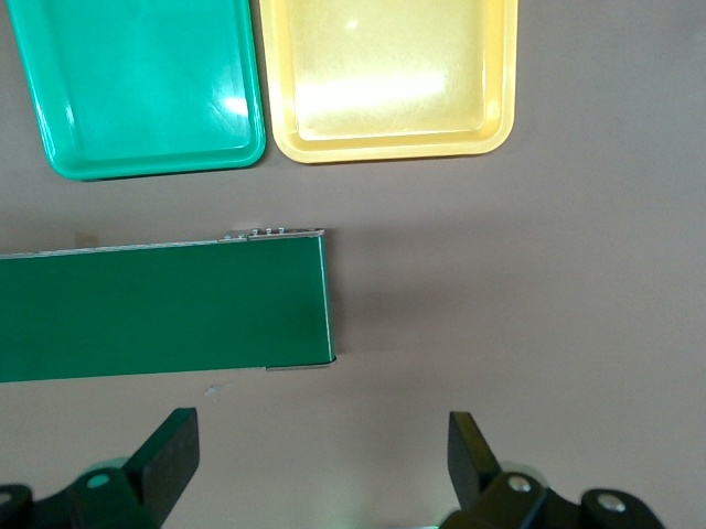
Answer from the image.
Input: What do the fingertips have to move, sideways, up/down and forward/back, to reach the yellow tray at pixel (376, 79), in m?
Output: right by 0.038, up by 0.232, forward by 0.345
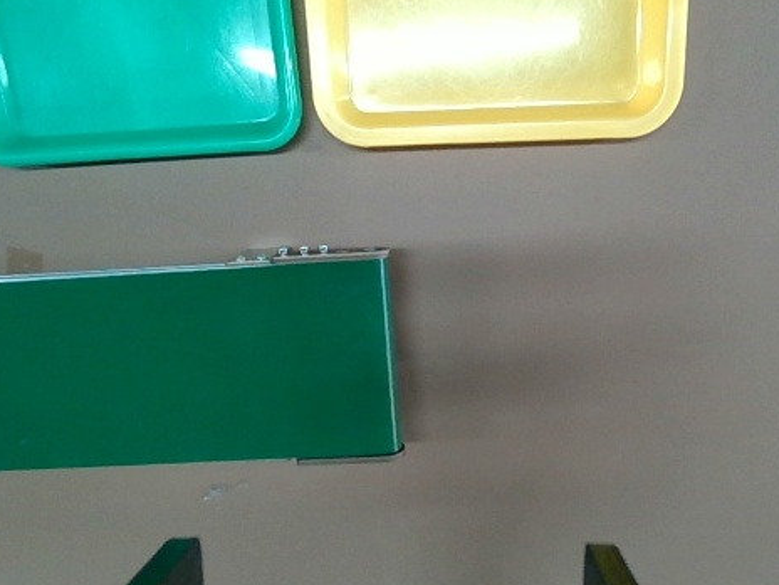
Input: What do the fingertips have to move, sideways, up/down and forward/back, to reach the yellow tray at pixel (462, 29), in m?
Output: right by 0.029, up by 0.238, forward by 0.343
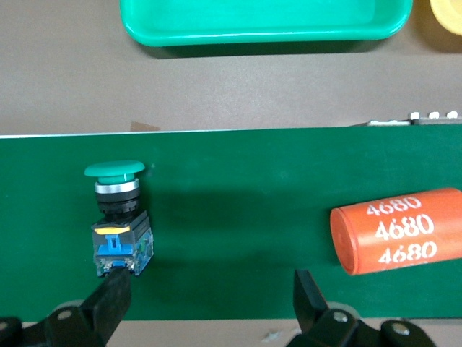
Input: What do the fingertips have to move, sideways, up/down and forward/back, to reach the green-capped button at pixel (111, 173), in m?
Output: left by 0.070, up by 0.058, forward by 0.029
